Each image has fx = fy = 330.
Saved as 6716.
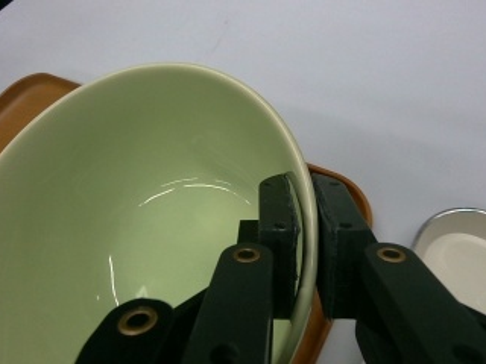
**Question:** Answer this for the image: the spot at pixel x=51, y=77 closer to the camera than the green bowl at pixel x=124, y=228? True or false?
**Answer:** false

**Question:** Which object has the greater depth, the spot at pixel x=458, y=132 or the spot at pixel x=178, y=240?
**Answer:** The spot at pixel x=458, y=132 is the more distant one.

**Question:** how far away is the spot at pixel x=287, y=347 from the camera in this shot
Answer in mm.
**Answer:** 73 millimetres.

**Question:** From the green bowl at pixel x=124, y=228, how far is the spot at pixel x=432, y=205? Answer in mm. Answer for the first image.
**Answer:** They're about 178 millimetres apart.

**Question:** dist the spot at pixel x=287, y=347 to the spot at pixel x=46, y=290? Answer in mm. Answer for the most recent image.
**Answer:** About 121 millimetres, straight-line.

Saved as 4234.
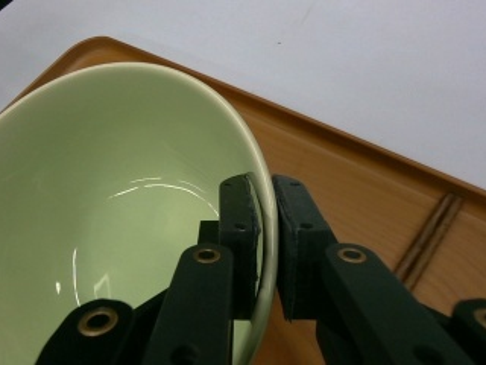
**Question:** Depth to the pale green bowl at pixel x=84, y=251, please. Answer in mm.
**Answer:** Roughly 171 millimetres from the viewpoint.

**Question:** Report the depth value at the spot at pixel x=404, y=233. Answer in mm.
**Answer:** Approximately 174 millimetres.

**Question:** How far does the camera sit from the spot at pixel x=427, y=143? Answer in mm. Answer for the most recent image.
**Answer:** The spot at pixel x=427, y=143 sits about 198 millimetres away.

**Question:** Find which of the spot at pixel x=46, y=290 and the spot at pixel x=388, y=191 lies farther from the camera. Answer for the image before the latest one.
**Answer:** It's the spot at pixel x=388, y=191.

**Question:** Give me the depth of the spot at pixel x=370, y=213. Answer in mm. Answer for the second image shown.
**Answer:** 182 millimetres from the camera.

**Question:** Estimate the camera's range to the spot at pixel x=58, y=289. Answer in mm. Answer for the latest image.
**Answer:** Its depth is about 162 millimetres.

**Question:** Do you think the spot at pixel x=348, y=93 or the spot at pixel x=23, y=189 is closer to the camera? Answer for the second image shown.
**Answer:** Closer: the spot at pixel x=23, y=189

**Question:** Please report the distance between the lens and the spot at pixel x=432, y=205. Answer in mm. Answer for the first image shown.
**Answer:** About 192 millimetres from the camera.

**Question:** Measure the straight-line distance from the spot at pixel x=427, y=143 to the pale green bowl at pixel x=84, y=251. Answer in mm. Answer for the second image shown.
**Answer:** approx 204 millimetres

